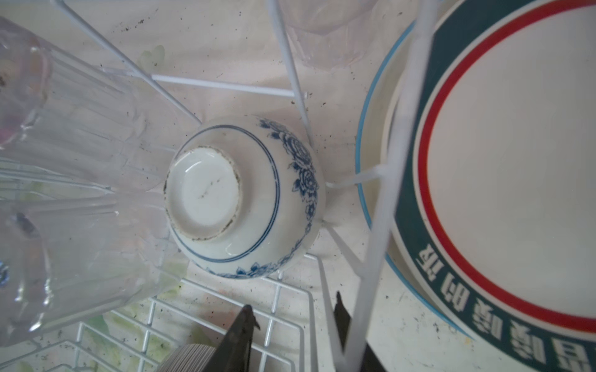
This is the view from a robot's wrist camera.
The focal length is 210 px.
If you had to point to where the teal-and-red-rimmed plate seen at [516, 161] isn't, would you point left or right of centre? left
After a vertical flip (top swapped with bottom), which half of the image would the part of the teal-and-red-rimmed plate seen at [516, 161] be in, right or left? right
